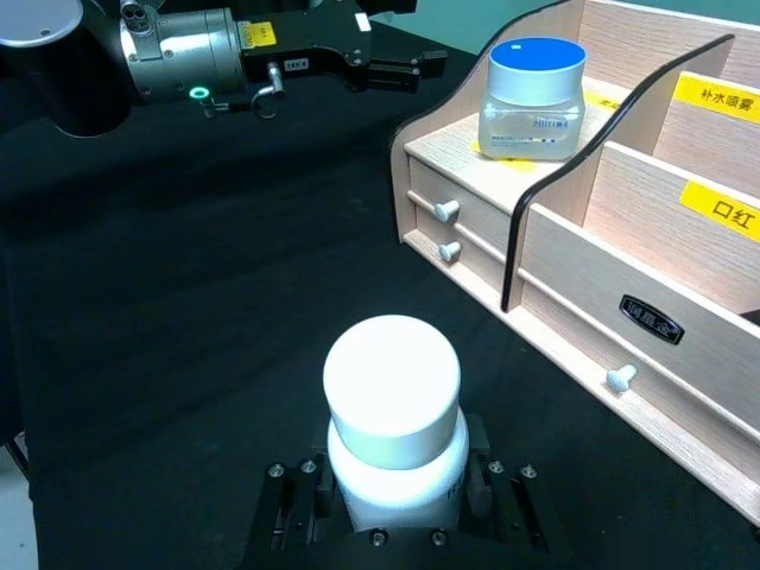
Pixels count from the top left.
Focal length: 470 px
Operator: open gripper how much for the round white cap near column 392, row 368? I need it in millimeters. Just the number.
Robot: 32
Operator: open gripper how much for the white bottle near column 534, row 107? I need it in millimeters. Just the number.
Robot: 56
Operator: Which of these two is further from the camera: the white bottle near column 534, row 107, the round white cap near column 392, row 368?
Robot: white bottle
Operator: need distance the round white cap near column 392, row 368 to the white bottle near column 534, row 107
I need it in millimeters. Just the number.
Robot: 208
